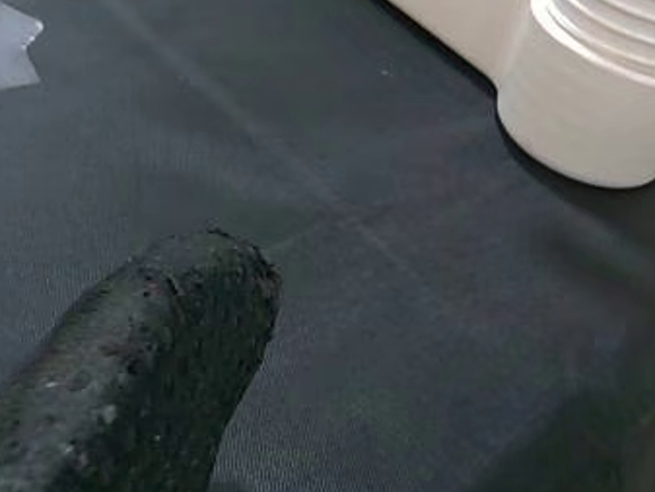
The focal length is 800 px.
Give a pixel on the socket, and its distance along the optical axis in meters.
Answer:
[613,74], 0.184 meters

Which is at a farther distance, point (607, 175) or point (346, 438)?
point (607, 175)

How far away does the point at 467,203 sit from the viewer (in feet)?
0.644

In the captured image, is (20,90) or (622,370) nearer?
(622,370)

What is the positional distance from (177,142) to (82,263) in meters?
0.045

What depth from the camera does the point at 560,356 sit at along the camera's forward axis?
164 mm

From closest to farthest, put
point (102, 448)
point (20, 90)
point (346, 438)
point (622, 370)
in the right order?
point (102, 448) → point (346, 438) → point (622, 370) → point (20, 90)

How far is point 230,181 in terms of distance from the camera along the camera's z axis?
0.184 m

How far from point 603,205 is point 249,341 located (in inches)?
5.43

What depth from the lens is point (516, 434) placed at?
0.148 metres

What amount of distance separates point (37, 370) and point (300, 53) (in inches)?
7.04

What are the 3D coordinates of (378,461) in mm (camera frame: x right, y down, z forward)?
(9, 37, 138)

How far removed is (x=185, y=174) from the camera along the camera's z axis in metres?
0.184

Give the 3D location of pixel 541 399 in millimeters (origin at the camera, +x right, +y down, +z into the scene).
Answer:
(43, 31, 155)

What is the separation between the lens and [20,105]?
0.189 metres

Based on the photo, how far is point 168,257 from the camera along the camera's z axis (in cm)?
8.9

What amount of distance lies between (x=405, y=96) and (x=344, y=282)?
84mm

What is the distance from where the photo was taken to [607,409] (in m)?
0.159
